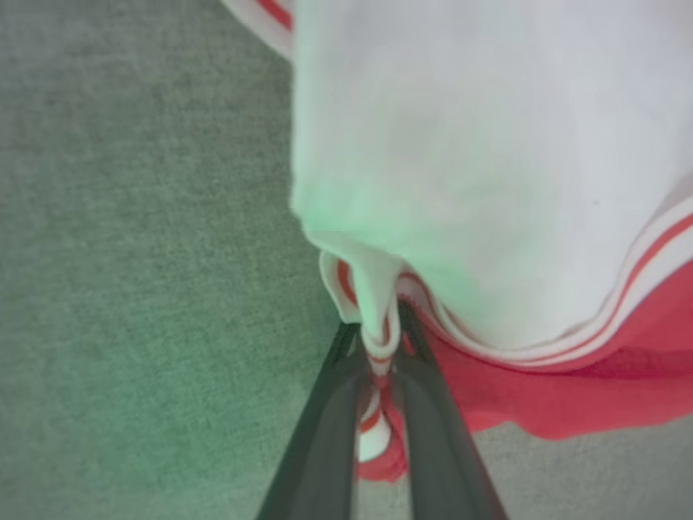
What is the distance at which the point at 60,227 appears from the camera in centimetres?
8.4

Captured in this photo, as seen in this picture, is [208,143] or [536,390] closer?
[208,143]

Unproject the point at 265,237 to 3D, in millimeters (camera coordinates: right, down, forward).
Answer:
(-20, -6, 91)

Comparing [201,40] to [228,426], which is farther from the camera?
[228,426]

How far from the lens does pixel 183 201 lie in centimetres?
8.6

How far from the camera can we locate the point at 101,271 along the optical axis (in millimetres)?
88

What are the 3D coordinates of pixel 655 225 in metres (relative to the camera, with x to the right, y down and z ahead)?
(0.093, -0.010, 0.095)

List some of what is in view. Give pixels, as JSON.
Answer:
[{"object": "garment", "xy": [538, 144]}]

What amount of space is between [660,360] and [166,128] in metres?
0.17

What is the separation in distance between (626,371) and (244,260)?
0.13 meters

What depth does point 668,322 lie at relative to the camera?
0.11 meters

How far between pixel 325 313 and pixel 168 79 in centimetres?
6.6

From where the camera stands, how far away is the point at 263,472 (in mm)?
116

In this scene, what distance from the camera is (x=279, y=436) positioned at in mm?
112

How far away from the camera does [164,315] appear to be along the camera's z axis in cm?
9.5

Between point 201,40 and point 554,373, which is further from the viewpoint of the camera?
point 554,373

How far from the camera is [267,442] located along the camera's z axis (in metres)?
0.11
